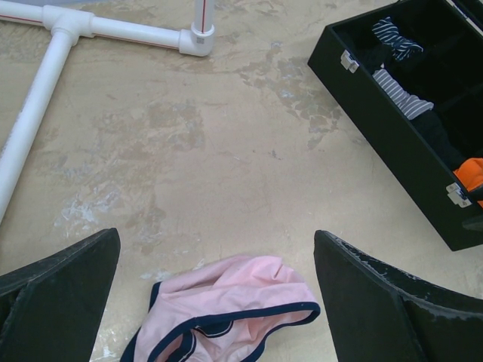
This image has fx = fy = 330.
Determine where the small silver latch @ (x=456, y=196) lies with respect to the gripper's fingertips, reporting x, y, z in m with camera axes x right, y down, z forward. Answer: (0.280, -0.008, 0.242)
